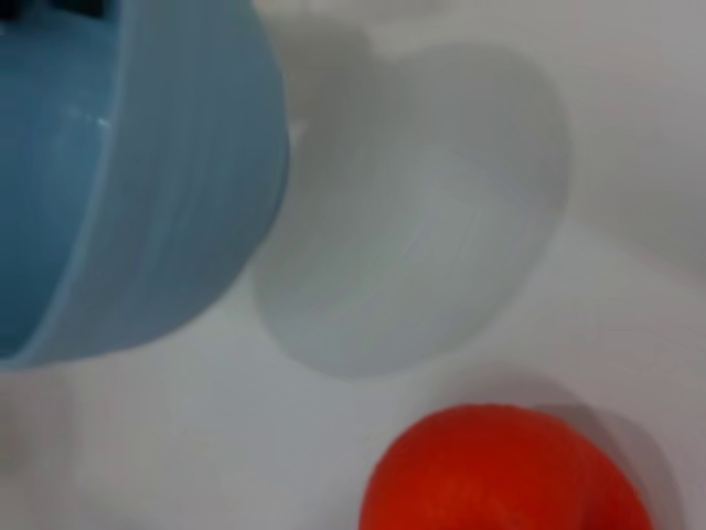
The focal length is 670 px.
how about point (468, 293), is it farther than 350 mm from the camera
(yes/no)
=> No.
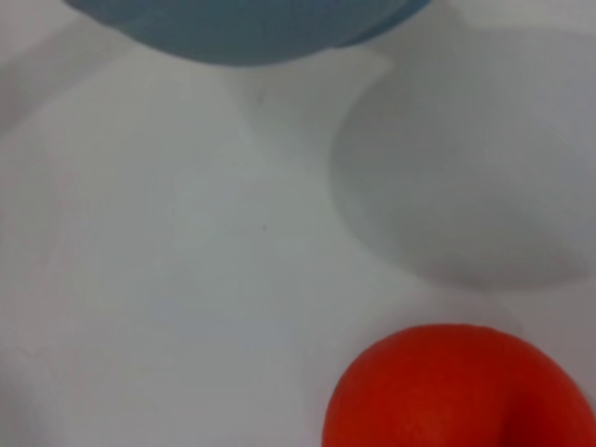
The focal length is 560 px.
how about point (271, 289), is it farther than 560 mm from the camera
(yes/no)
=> No.
